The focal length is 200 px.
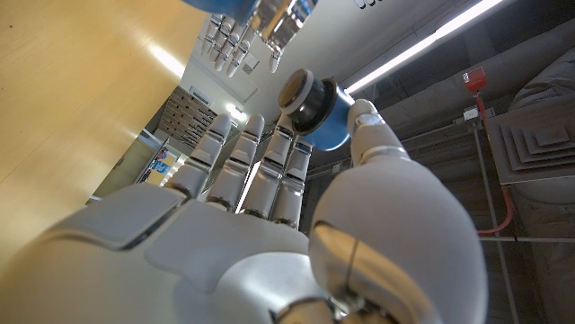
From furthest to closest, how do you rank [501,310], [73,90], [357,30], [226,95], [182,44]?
[226,95], [357,30], [501,310], [182,44], [73,90]

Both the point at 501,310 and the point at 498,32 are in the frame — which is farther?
the point at 498,32

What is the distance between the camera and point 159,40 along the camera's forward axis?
2.152 ft

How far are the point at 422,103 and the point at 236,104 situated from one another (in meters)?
3.81

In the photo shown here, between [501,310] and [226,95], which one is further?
[226,95]

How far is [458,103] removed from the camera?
7.730 feet

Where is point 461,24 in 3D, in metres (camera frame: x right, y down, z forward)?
(1.937, -1.430, 2.170)

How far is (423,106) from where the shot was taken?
2.55 metres

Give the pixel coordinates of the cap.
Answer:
[316, 112]

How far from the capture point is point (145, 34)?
1.814 ft

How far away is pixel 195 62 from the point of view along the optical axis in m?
4.32

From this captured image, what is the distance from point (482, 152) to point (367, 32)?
2358mm

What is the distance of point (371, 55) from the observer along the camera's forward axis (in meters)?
3.53

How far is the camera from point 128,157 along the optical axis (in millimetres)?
3150

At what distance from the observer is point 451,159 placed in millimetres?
2699

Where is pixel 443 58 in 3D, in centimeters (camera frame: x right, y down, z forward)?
(252.6, -157.5, 314.8)

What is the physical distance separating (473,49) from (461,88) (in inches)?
36.49

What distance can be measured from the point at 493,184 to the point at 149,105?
3.00 metres
